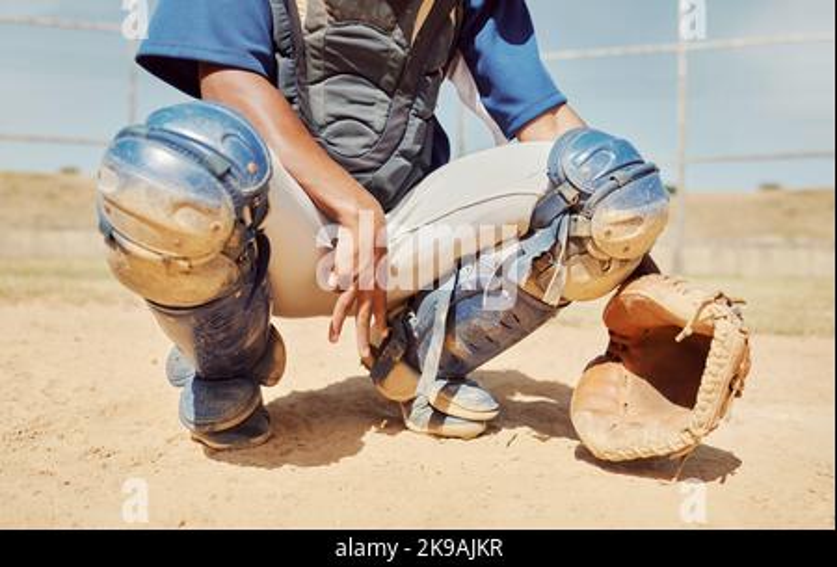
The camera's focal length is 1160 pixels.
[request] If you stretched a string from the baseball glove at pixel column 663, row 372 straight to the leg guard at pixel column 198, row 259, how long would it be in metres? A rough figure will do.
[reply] 0.6 m
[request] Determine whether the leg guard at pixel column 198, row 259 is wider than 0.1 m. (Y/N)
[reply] Y
